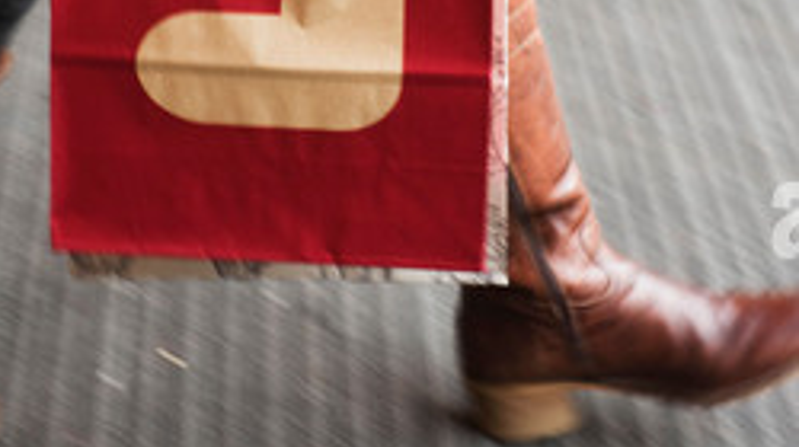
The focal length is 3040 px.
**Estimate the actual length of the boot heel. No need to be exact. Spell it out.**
six centimetres

